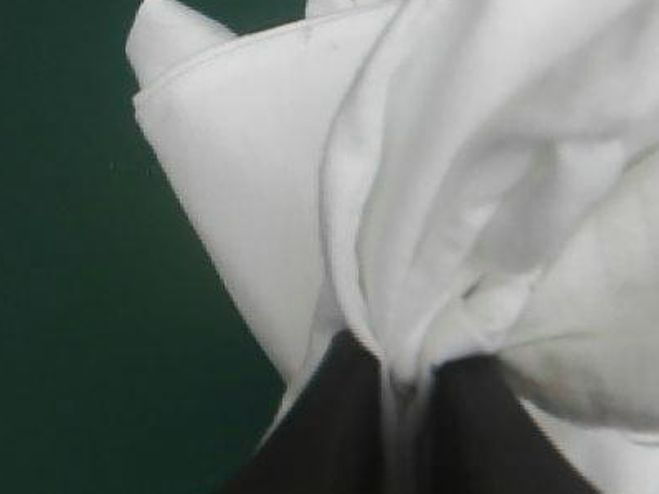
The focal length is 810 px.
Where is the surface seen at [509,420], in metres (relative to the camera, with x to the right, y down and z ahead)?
(0.020, 0.020, 0.093)

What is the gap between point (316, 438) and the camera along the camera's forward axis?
90mm

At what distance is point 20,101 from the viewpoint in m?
0.277

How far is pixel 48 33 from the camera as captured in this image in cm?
27.6

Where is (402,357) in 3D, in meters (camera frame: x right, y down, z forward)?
(0.010, 0.015, 0.112)

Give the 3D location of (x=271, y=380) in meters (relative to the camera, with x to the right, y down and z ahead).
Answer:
(-0.016, 0.037, 0.232)

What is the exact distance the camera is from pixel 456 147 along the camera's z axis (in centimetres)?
12.0

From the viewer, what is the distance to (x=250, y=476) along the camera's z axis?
84mm

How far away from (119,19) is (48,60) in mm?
29

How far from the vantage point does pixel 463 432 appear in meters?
0.091

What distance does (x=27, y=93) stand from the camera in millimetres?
276

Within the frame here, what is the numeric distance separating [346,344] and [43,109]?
0.637ft

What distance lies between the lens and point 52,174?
0.883 ft

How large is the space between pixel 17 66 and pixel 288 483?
0.235 m

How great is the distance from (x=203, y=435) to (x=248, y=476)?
0.524ft

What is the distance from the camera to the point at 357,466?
0.295ft
